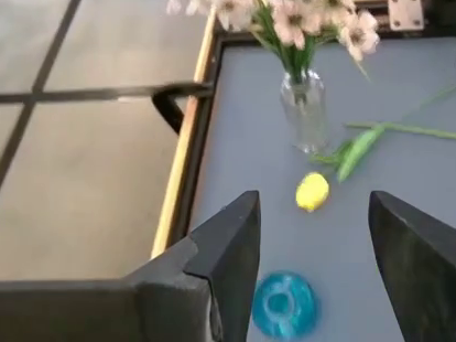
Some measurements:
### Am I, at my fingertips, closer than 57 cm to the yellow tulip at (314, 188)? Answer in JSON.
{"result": true}

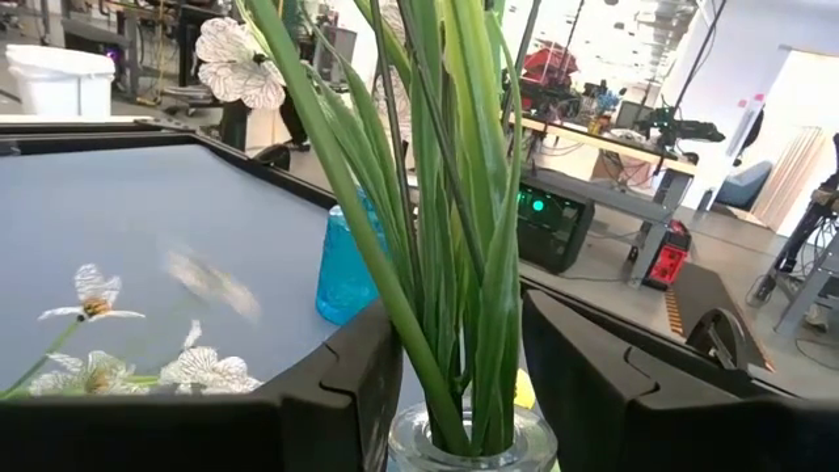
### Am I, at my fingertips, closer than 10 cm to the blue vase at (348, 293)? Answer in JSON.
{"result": false}

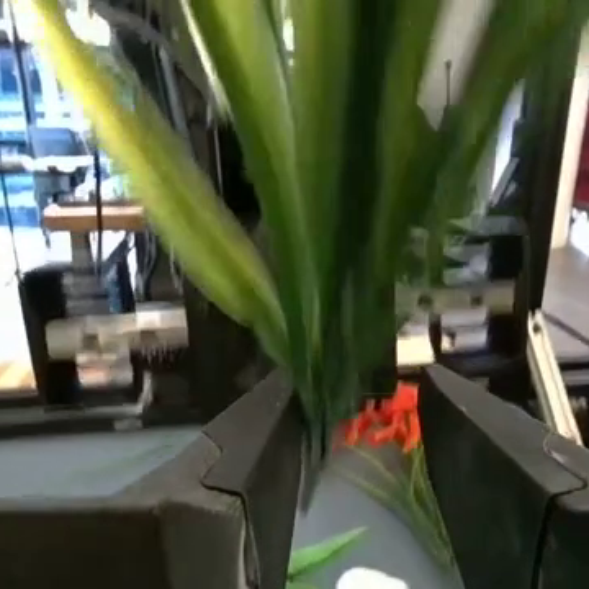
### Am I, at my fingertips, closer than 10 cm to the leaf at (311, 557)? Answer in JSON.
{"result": false}

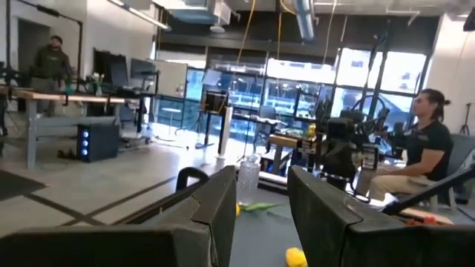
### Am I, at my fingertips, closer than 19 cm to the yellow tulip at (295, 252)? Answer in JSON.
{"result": false}

